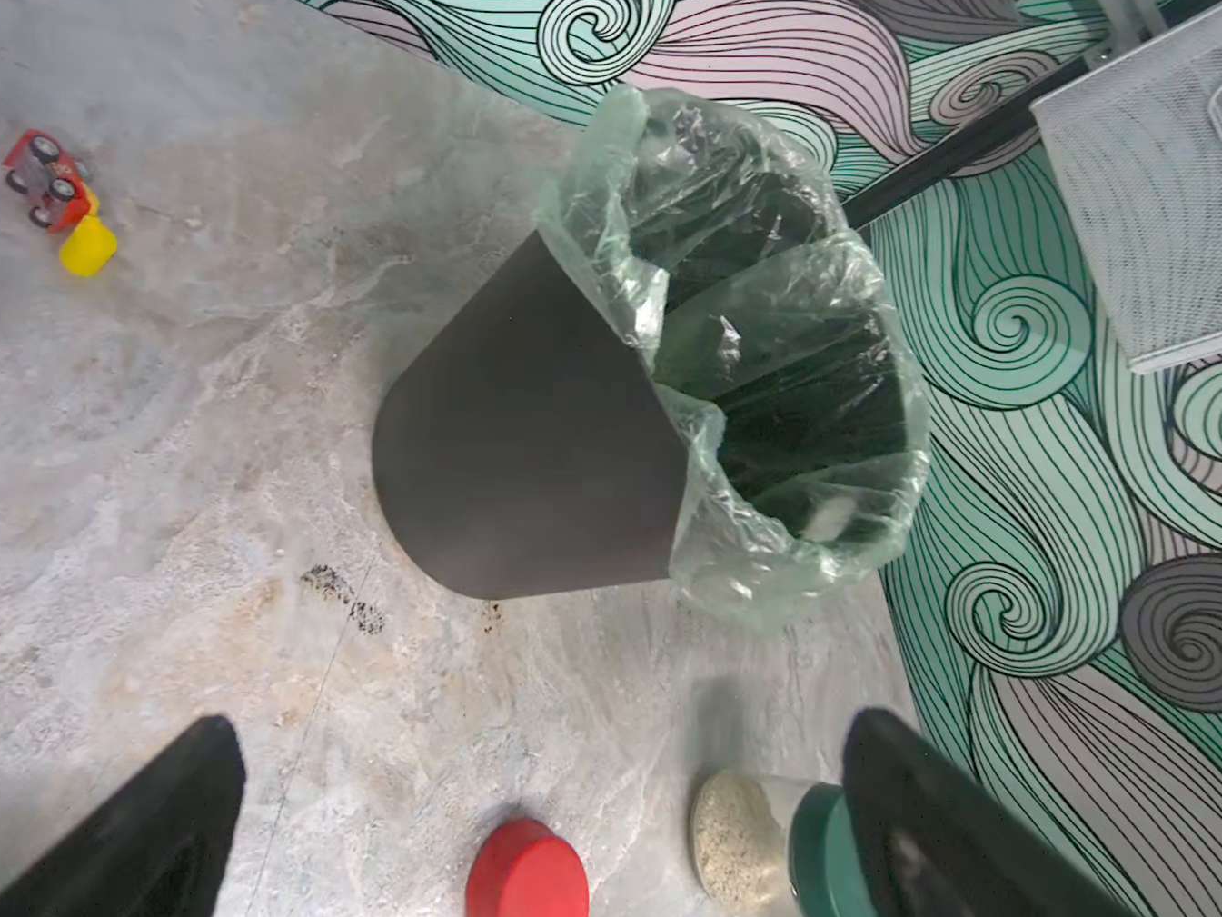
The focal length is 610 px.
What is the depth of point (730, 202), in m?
0.321
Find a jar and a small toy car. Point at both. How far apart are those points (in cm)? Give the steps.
Jar: at (774, 842), depth ≈ 40.6 cm
Small toy car: at (47, 175), depth ≈ 32.4 cm
Difference across the image ≈ 56.9 cm
Depth difference = 40.6 − 32.4 = 8.2 cm
Total distance = √(difference across the image² + depth difference²) = √(56.9² + 8.2²) = 57.5 cm
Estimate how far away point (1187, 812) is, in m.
0.562
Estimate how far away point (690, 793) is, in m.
0.461
